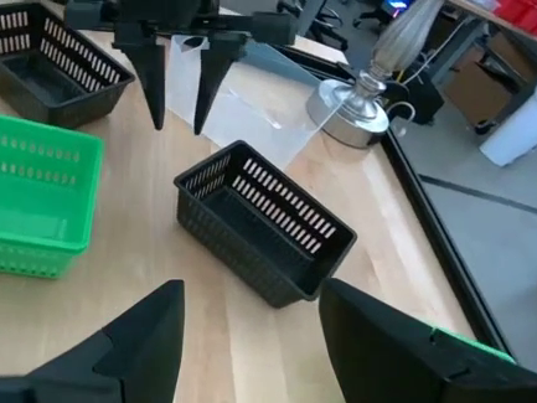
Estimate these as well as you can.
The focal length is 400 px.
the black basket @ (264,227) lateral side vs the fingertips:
right
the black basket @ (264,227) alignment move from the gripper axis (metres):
0.043 right; 0.094 down
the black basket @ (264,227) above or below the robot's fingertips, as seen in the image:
above
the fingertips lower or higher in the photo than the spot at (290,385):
higher
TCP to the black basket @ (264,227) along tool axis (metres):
0.296
